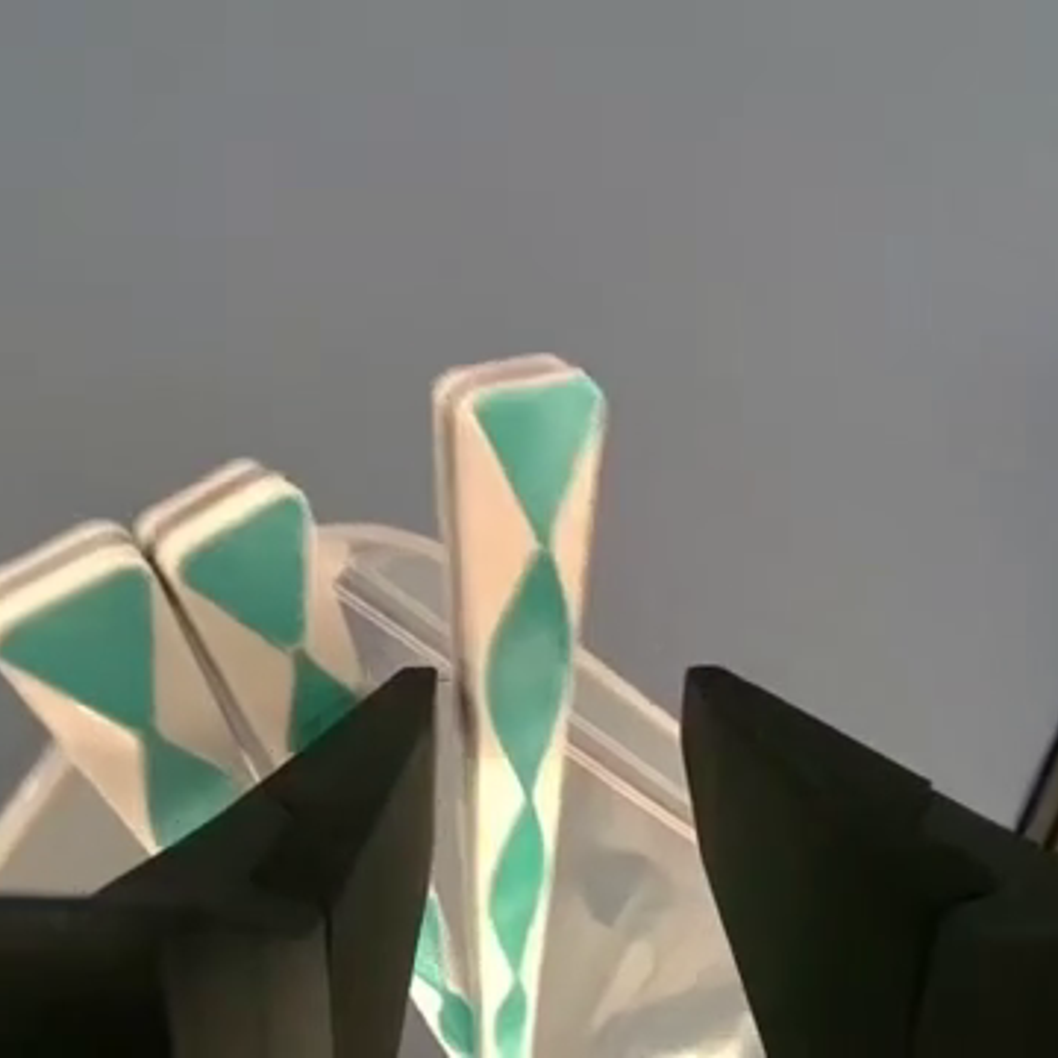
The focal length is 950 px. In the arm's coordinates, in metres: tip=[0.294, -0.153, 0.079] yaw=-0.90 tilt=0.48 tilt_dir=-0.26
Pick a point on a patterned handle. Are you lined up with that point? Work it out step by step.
Patterned handle: at (506, 706)
Going straight down, the gripper lands at: (366, 612)
Error right in the picture: about -0.012 m (measured in the arm's xy plane; from this camera angle, the point appears right of the landing spot)
Error up in the picture: about 0.003 m
Picture right, in the arm's axes = (cos(yaw), sin(yaw)) = (cos(-0.90), sin(-0.90)) = (0.622, -0.783)
Picture up, in the arm's axes = (-sin(yaw), cos(yaw)) = (0.783, 0.622)
Move = error right * picture right + error up * picture up = -0.012 * (0.622, -0.783) + 0.003 * (0.783, 0.622) = (-0.005, 0.011) m
New position = tip + move = (0.294, -0.153) + (-0.005, 0.011) = (0.289, -0.142) m
Length of the move = sqrt((-0.005)^2 + 0.011^2) = 0.012 m
Lined up (within 0.02 m)? 0.012 < 0.02, so yes
